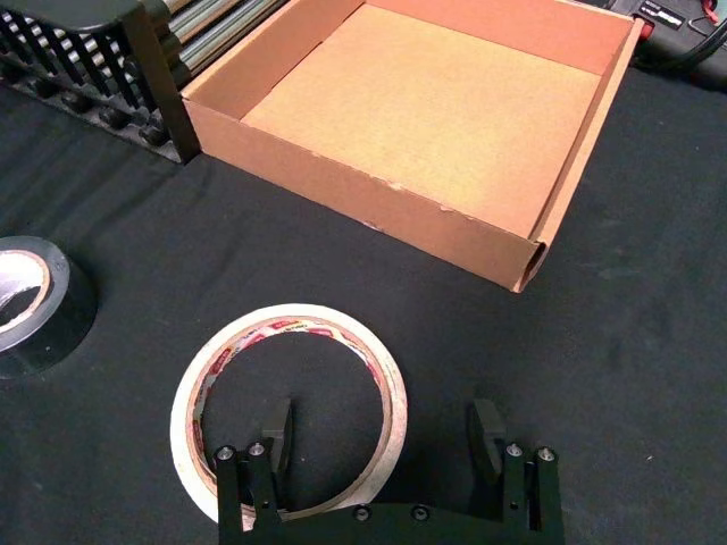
So how far away from us is the point at <494, 182> in this picture?

It's about 25.1 cm away.

Point to the white tape.

<393, 409>

